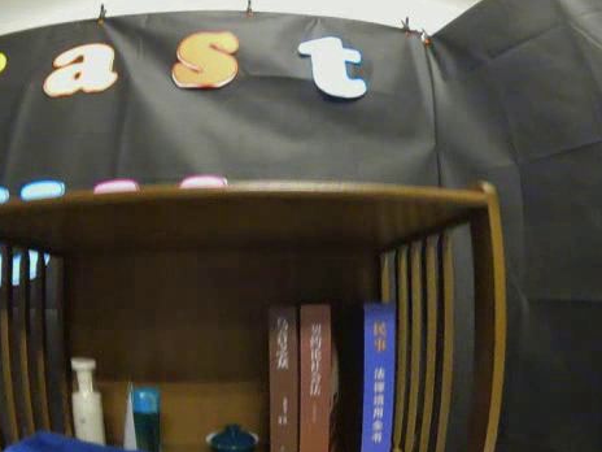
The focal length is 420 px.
In the actual world, the point at 337,229 is how far from the point at 322,75? No need to be exact. Don't use digits.
Ninety-two centimetres.
is the camera less than 270 centimetres away from the point at 131,62
True or false?
True.
Find the real distance, not the image one, between the point at 131,62 and the point at 73,48. No need to be exact. Don't use digits.
Twenty-three centimetres.
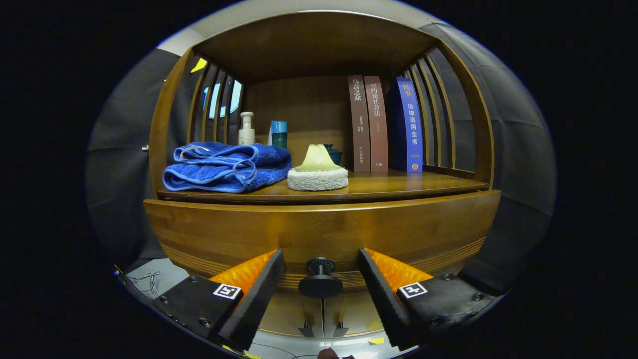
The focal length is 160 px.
In the actual world, the black knob located at 320,279 is how far from the brown wooden cabinet located at 319,227? No need to be exact. Don't use digits.
Five centimetres.
is the camera less than 20 centimetres away from the black knob located at 320,279
True or false?
True.
Find the real distance, not the image one, between the point at 300,248 and the blue towel located at 227,167. No need to be exact. Don't use digits.
Thirteen centimetres.
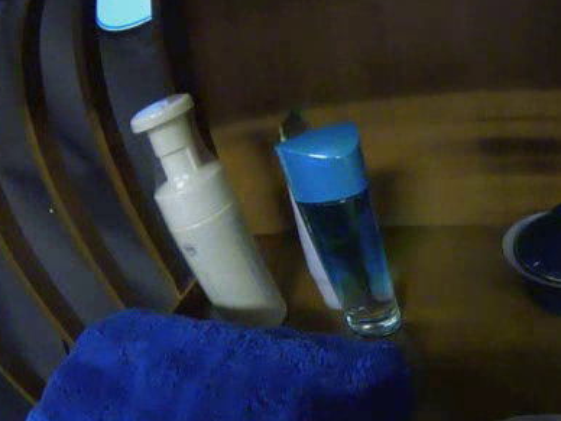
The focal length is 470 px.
In the actual world, the white pump bottle located at 203,214 is how far from the point at 391,158? No need to be exact. Don't use digits.
Fifteen centimetres.
is the camera less than 21 centimetres away from the white pump bottle located at 203,214
True or false?
False.
Find the real distance, not the image one, between the point at 237,252 and the point at 313,87. No need to be exact. Don't use digits.
Fourteen centimetres.
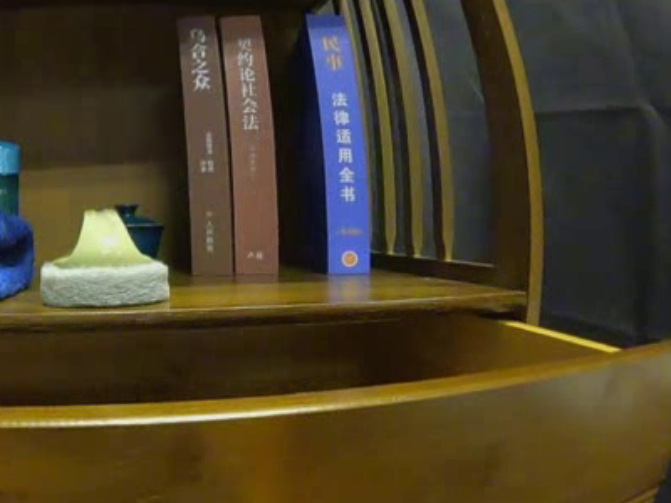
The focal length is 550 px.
In the actual world, the pale sponge located at 106,270 is how far from the counter located at 198,304? No need to be exact. Don't use digits.
Five centimetres.
is the camera less than 16 centimetres away from the counter located at 198,304
True or false?
False.
Find the real distance, not the image one, between the wooden drawer located at 98,468 and the point at 376,243. No need to be exact. Don't use digits.
Forty-five centimetres.
